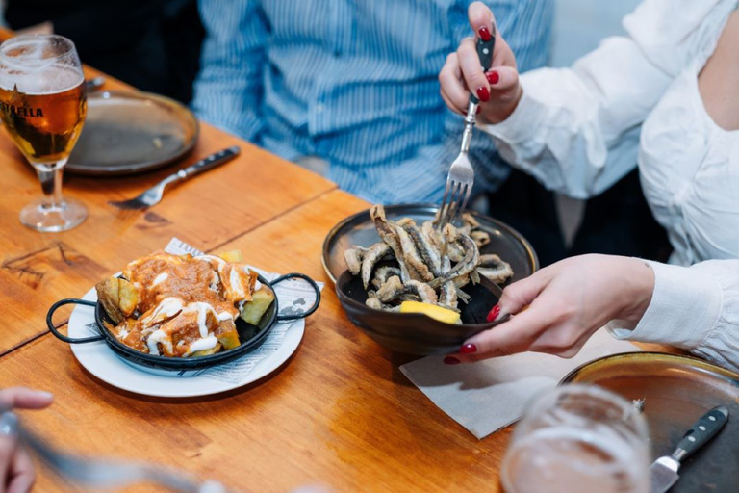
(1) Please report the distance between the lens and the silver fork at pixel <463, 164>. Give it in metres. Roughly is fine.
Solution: The camera is 1.09 metres from the silver fork at pixel <463, 164>.
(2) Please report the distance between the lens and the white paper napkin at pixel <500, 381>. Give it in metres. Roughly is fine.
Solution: The camera is 0.92 metres from the white paper napkin at pixel <500, 381>.
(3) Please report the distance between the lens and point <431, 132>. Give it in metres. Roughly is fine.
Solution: The camera is 1.55 metres from point <431, 132>.
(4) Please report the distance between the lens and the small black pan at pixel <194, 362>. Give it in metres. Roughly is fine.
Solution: The camera is 0.87 metres from the small black pan at pixel <194, 362>.
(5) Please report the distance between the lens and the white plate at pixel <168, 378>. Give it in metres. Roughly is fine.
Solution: The camera is 0.88 metres from the white plate at pixel <168, 378>.
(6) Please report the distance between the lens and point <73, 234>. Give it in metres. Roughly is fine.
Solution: The camera is 1.08 metres from point <73, 234>.
